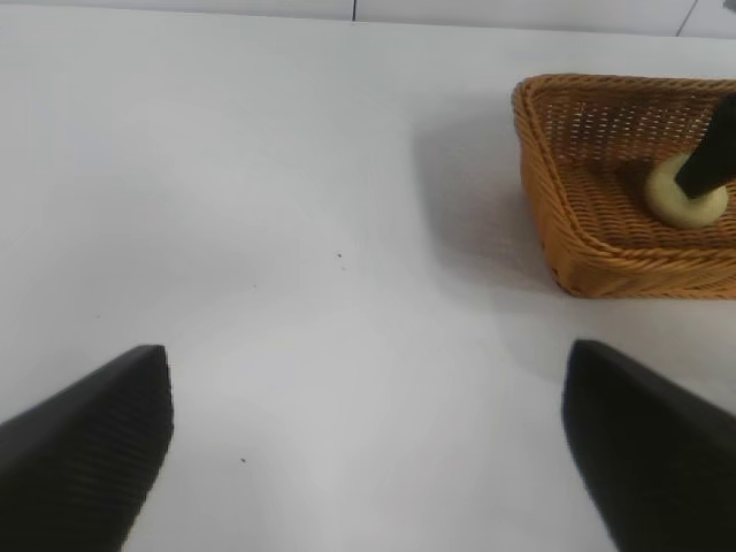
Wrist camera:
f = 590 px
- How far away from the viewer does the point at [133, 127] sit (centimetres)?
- Approximately 52.7 cm.
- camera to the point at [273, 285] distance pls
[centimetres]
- Roughly 43.8 cm.
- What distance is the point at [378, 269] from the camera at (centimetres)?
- Close to 45.6 cm.
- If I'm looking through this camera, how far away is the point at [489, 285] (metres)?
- I'd say 0.456 m.
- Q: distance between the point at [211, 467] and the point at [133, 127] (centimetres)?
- Straight line: 31.7 cm.
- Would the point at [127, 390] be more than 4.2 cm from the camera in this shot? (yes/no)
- yes
